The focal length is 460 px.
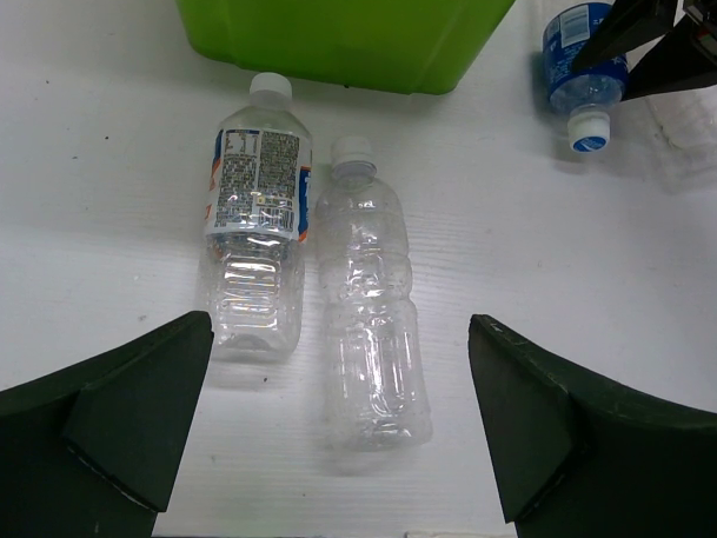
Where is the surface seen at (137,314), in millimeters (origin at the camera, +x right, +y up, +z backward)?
(-152, -31, -313)

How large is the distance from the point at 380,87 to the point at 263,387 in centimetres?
25.7

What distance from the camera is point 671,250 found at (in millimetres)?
398

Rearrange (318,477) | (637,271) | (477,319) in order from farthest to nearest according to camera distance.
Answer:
(637,271), (318,477), (477,319)

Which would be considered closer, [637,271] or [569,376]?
[569,376]

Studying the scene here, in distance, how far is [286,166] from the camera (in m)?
0.289

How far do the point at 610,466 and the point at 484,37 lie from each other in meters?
0.339

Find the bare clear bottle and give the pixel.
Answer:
[369, 304]

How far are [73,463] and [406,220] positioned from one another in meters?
0.307

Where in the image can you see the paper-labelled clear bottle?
[258,245]

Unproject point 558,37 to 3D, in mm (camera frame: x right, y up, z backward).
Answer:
(169, 196, -389)

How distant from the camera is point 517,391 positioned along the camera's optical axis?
0.344 ft

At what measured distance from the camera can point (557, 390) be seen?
0.085 metres

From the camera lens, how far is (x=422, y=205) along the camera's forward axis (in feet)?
1.212

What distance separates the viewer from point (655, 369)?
367 millimetres

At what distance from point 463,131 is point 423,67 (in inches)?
2.55

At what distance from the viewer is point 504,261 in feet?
1.210

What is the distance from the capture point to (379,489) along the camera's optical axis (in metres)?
0.310

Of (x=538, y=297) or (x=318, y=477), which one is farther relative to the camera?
(x=538, y=297)
